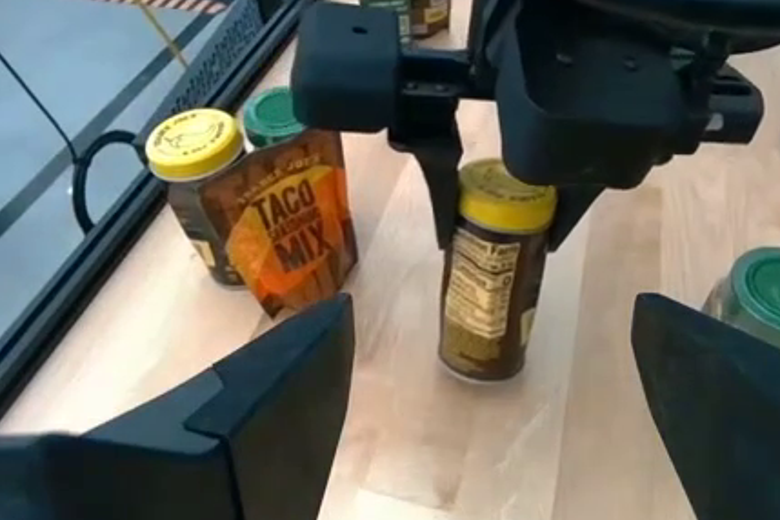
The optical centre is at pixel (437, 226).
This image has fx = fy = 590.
from the fingertips to the yellow lid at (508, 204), what's the x, y, z offset in centimetres? axes are x right, y up, z backward.
(1.9, 2.8, -13.7)
